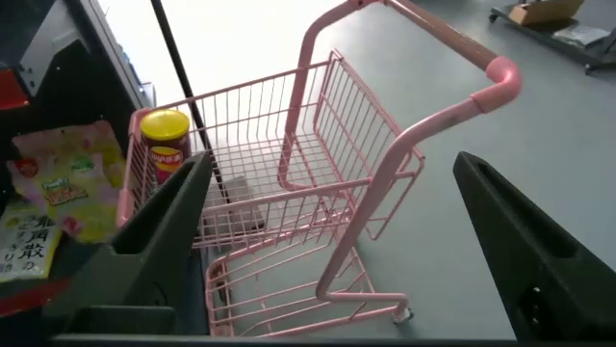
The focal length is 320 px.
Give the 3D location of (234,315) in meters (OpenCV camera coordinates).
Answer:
(-0.217, 0.436, 0.980)

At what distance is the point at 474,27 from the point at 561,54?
640 mm

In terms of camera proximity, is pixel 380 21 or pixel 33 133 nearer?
pixel 33 133

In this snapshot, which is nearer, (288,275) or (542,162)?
(288,275)

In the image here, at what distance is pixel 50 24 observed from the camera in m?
0.490

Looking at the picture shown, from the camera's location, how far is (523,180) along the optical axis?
148.2 cm

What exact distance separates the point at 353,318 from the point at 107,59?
92.0 cm

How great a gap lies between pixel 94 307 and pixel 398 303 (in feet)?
3.203

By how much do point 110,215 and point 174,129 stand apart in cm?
32.3

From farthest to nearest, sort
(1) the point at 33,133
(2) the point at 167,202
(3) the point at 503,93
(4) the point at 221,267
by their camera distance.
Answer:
(4) the point at 221,267, (1) the point at 33,133, (3) the point at 503,93, (2) the point at 167,202

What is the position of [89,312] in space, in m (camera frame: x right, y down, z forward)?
(-0.043, 0.028, 0.064)

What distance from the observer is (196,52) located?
7.851ft

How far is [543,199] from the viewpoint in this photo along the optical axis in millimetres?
1411

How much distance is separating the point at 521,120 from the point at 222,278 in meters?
1.770

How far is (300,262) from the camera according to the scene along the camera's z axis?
1160 mm

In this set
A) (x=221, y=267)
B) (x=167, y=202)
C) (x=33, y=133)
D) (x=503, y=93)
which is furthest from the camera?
(x=221, y=267)

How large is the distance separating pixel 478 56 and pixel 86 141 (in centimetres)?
74.7

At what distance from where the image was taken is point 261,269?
1.087m

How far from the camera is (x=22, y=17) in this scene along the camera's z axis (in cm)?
48.6

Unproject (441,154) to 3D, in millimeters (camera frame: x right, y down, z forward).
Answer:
(677, -93, 1581)

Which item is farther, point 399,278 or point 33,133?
point 399,278

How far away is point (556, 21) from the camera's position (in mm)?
2461

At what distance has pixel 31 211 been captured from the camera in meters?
0.728
